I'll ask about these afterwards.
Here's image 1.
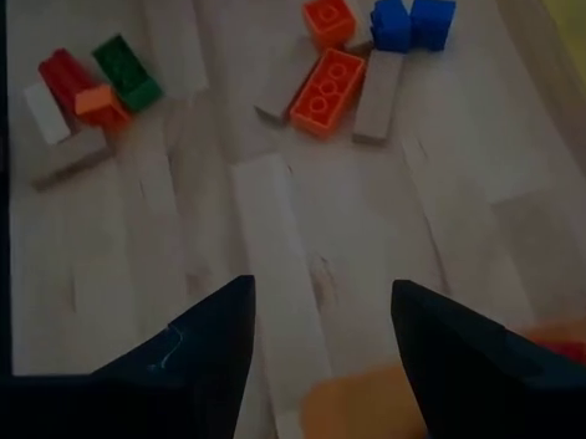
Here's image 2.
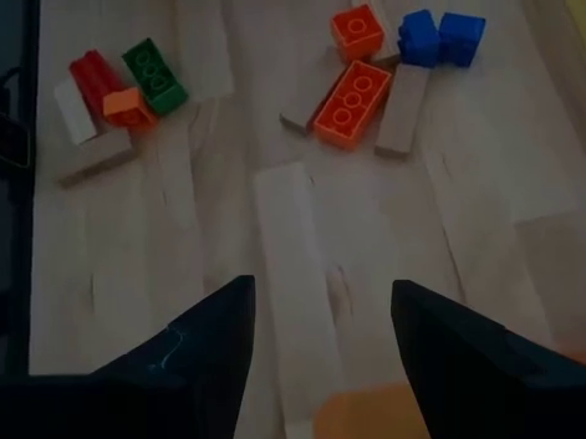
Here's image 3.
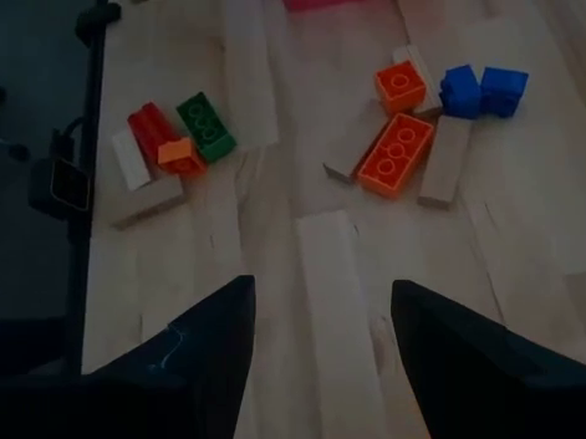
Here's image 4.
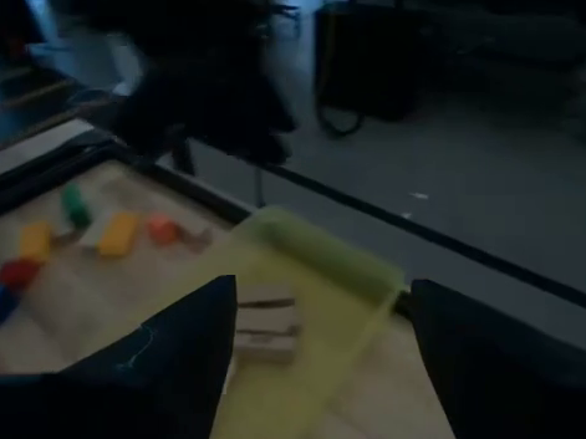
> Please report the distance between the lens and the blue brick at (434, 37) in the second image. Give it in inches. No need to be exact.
12 in
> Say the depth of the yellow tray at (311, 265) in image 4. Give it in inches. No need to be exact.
19 in
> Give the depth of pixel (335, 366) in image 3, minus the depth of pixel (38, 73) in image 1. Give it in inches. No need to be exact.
-4 in
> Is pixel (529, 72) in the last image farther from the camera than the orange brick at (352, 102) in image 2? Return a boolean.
True
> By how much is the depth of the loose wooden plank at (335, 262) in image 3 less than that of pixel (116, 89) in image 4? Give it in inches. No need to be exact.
103 in
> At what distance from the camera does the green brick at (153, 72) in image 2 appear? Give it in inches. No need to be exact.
14 in
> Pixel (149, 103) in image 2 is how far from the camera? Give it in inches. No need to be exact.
13 in
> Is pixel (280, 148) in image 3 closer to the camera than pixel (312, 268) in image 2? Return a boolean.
False
